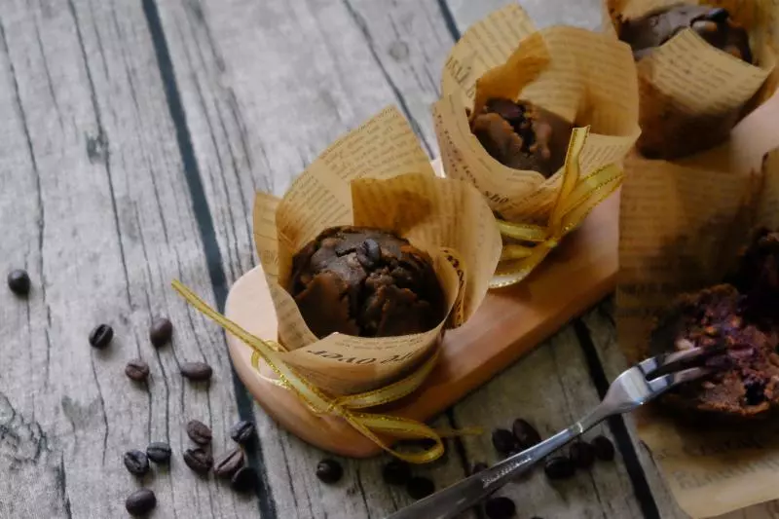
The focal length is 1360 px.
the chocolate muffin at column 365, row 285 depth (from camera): 48.5 centimetres
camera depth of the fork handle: 49.7 centimetres
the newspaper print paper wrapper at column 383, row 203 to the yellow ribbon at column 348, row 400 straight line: 7.5 centimetres
